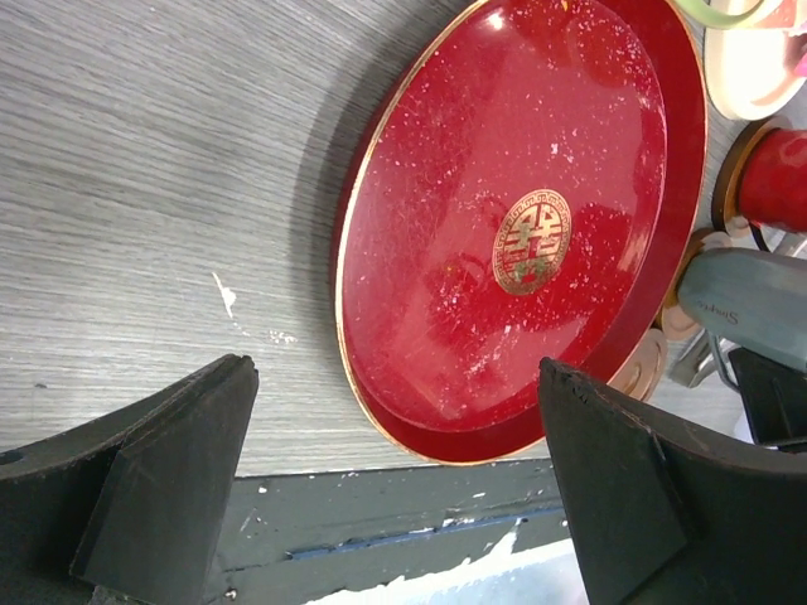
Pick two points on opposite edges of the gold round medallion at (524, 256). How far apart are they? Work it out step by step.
True size ≈ 7.0 cm
Opposite edges: (509, 293), (554, 191)
Size in pixels = √((554 - 509)² + (293 - 191)²) = 111 px
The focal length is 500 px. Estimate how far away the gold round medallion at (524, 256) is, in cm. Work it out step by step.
Depth = focal length · true size / size in pixels = 500 · 7.0 / 111 = 31.5 cm
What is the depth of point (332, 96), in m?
0.216
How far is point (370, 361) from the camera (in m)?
0.280
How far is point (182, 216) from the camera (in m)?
0.201
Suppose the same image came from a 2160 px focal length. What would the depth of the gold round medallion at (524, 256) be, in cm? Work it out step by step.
Depth = focal length · true size / size in pixels = 2160 · 7.0 / 111 = 136.2 cm
